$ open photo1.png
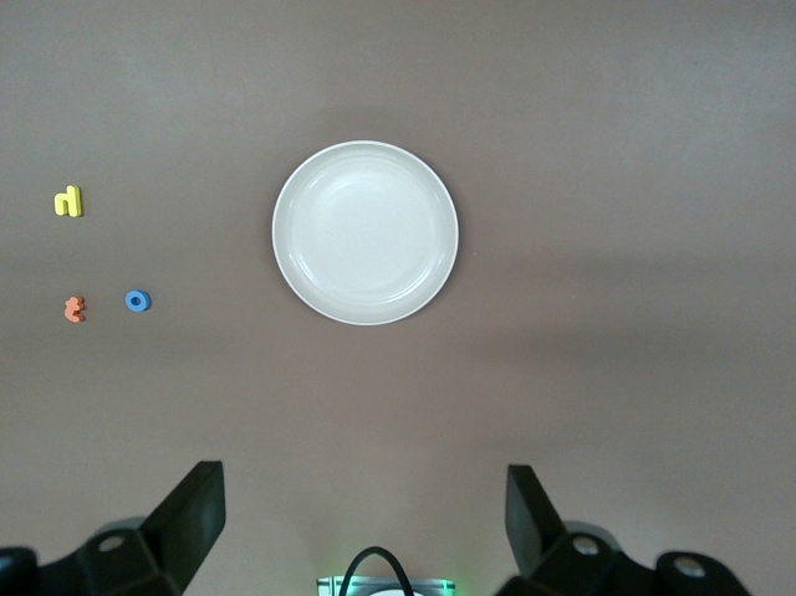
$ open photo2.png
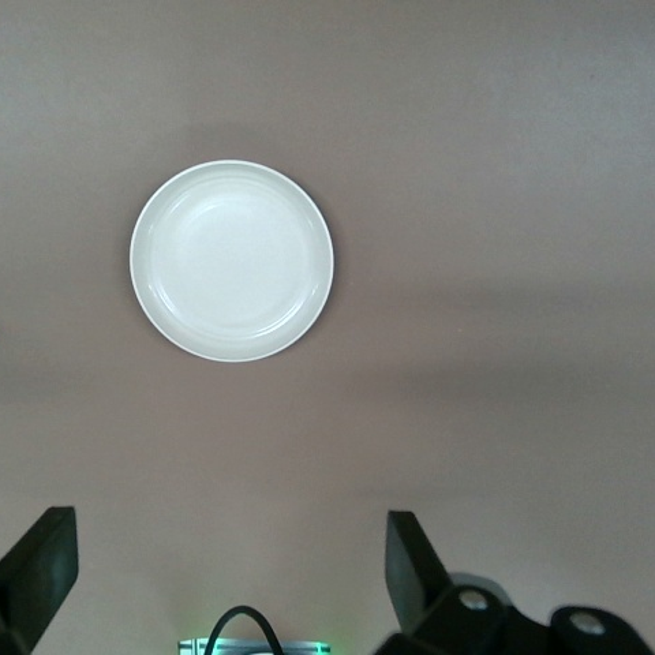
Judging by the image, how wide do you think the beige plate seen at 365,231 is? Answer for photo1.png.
about 19.9 cm

